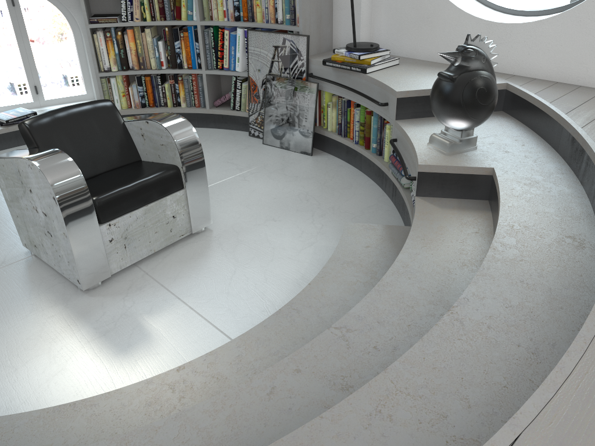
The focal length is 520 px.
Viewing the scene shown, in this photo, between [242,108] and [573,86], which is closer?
[573,86]

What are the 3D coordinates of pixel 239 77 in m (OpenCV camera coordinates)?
(-0.49, -1.09, 4.33)

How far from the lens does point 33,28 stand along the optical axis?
2639 cm

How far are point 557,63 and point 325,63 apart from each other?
57.1 inches

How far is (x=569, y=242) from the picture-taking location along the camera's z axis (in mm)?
1835

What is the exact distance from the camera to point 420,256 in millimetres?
2086

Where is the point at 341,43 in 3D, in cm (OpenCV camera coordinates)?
(34, -127, 397)

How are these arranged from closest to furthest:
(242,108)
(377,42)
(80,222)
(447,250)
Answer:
1. (447,250)
2. (80,222)
3. (377,42)
4. (242,108)

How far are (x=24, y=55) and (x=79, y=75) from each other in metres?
26.7

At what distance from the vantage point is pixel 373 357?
1603mm

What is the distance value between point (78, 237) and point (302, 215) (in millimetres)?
1290

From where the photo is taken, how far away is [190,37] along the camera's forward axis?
4.26 metres

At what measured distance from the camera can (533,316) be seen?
1.49 meters

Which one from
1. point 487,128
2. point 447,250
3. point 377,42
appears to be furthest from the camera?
point 377,42

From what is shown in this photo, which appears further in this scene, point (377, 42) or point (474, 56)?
point (377, 42)

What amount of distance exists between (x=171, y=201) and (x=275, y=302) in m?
0.81

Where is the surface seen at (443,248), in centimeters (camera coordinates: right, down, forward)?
(61, 17, 213)

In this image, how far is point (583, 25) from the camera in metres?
2.87

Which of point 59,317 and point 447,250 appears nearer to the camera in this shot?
point 447,250

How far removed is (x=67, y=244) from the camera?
2358 millimetres

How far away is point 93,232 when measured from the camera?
241 centimetres

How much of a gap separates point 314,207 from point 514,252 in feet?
5.19

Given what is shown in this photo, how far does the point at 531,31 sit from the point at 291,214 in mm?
1807
